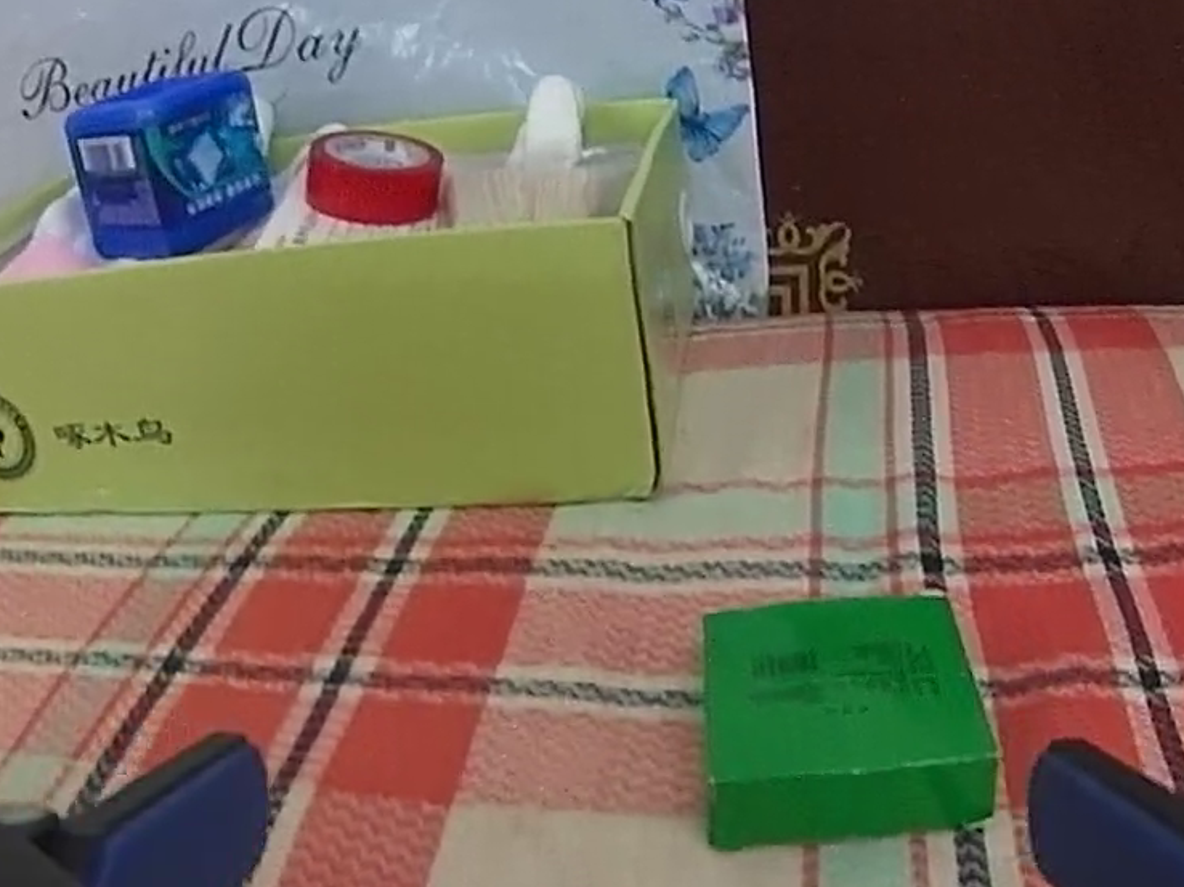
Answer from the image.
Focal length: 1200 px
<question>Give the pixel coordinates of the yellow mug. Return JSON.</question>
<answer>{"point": null}</answer>
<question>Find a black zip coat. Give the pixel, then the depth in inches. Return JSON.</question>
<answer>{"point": null, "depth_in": null}</answer>
